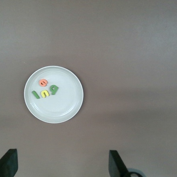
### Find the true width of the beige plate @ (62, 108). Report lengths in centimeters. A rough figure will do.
Approx. 20 cm

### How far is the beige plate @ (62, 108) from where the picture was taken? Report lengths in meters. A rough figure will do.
Approx. 0.55 m

